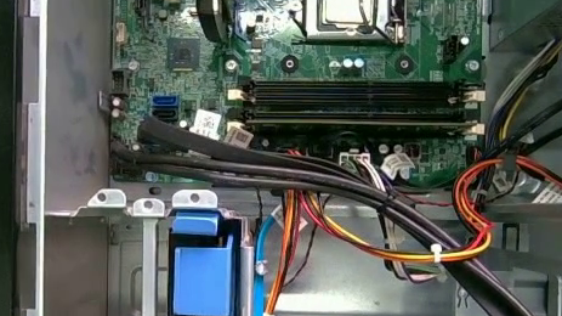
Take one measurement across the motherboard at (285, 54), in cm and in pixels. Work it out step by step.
Real size ≈ 24.5 cm
Edges: (113, 54), (483, 54)
Size in pixels = 483 - 113 = 370 px
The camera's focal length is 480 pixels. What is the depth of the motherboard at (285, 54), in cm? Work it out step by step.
Depth = focal length · real size / size in pixels = 480 · 24.5 / 370 = 31.8 cm
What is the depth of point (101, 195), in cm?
18.5
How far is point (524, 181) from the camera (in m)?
0.30
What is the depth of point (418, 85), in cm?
30.6
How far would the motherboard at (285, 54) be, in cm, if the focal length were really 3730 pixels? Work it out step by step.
Depth = focal length · real size / size in pixels = 3730 · 24.5 / 370 = 247.0 cm
